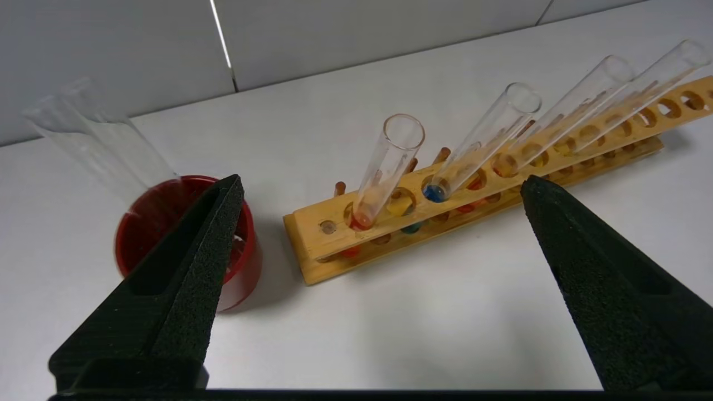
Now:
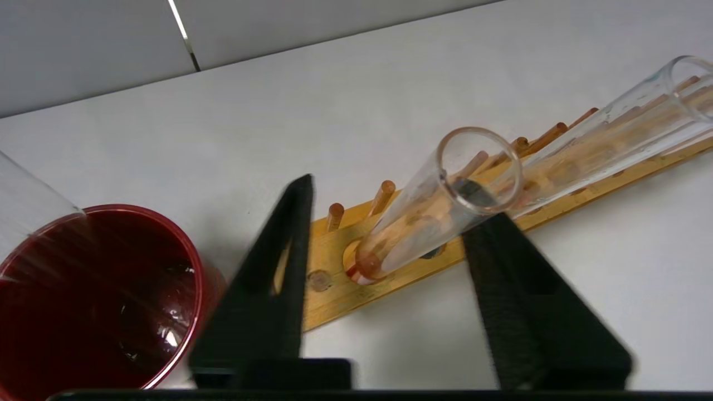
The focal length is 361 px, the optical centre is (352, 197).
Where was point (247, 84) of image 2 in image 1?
[274, 102]
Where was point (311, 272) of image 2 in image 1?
[322, 221]
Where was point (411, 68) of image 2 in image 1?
[403, 91]
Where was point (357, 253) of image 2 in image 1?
[353, 208]
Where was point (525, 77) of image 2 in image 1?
[494, 98]
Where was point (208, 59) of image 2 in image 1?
[245, 83]
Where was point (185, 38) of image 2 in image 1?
[229, 67]
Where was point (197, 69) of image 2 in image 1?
[236, 90]
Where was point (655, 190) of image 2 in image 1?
[598, 187]
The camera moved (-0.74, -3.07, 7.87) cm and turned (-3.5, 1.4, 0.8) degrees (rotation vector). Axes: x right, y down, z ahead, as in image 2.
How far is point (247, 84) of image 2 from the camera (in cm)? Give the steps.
Match in image 1: (274, 102)
Lens distortion: small
Without the rotation = (274, 102) rotated by (3.5, -1.4, -0.8) degrees = (262, 79)
Disparity in x = 262 - 247 = 15 px
Pixels from centre = 262 - 352 = -90 px
Depth = (focal length · move right - pixels from centre · move ahead) / disparity = (361 · (-0.74) - (-90) · 7.87) / 15 = (-267.14 - (-708.3)) / 15 = 441.16 / 15 = 29.4 cm
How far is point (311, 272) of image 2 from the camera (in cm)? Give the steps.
Match in image 1: (322, 221)
Lens distortion: small
Without the rotation = (322, 221) rotated by (3.5, -1.4, -0.8) degrees = (313, 199)
Disparity in y = 199 - 272 = -73 px
Pixels from centre = 199 - 197 = 2 px
Depth = (focal length · move down - pixels from centre · move ahead) / disparity = (361 · (-3.07) - 2 · 7.87) / (-73) = (-1108.27 - 15.74) / (-73) = -1124.01 / (-73) = 15.4 cm
